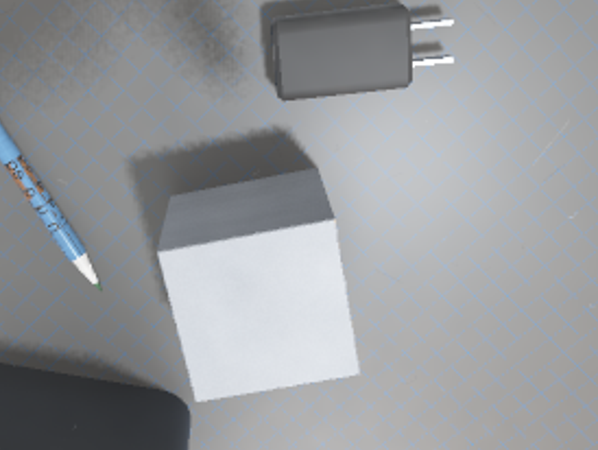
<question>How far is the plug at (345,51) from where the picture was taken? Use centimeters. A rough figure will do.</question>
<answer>27 centimeters</answer>
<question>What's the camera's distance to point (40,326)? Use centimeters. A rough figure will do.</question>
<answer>32 centimeters</answer>
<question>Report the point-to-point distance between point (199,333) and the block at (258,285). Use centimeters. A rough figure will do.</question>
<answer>3 centimeters</answer>
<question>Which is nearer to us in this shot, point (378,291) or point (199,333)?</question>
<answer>point (199,333)</answer>
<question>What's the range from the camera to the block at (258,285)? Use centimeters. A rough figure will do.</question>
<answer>26 centimeters</answer>
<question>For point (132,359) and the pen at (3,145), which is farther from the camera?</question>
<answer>point (132,359)</answer>
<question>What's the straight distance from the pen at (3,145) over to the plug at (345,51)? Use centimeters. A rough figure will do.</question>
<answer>13 centimeters</answer>
